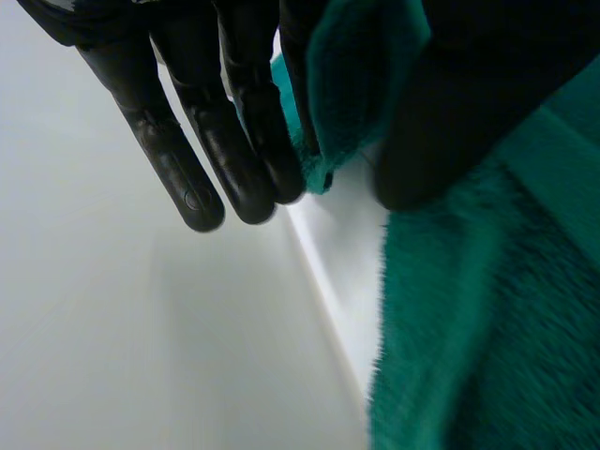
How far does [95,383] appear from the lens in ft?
0.82
